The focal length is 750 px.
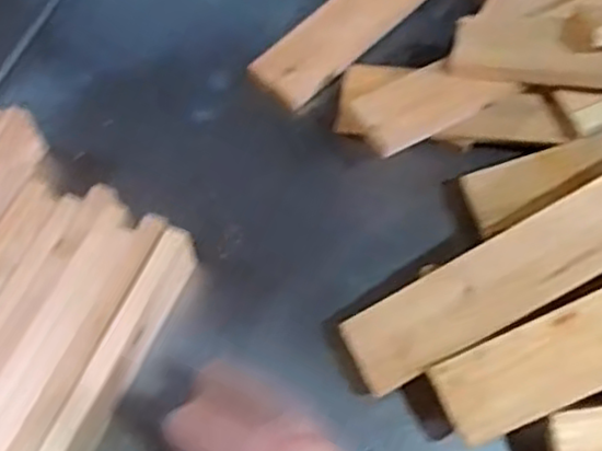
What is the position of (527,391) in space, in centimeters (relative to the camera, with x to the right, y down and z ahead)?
(17.6, 12.8, 58.3)

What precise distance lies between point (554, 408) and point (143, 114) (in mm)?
491

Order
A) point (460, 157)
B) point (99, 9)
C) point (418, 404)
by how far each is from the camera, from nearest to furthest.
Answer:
point (418, 404) → point (460, 157) → point (99, 9)

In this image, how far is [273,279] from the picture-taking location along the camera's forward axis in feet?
2.30

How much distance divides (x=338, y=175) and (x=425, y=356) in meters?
0.23

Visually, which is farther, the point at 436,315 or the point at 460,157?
the point at 460,157

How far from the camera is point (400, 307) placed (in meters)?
0.64

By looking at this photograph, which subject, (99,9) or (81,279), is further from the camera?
(99,9)

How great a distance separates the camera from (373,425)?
0.66m

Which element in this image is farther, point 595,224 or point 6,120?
point 6,120

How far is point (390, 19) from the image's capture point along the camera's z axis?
0.84 metres

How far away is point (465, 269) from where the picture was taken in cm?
63.6

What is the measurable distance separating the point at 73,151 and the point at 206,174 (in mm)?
135

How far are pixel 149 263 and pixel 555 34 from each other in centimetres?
43.6

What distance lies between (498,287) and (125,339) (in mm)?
311

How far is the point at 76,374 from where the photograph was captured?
596 mm

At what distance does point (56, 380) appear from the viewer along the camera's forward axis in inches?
23.37

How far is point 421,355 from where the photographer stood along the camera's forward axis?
62.1cm

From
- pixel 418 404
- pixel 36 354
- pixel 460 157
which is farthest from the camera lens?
pixel 460 157

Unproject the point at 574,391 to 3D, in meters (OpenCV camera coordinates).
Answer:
(0.211, 0.128, 0.578)

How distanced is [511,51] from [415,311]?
271 mm

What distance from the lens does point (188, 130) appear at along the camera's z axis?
2.582 ft

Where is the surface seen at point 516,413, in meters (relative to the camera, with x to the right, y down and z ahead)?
(0.167, 0.145, 0.584)
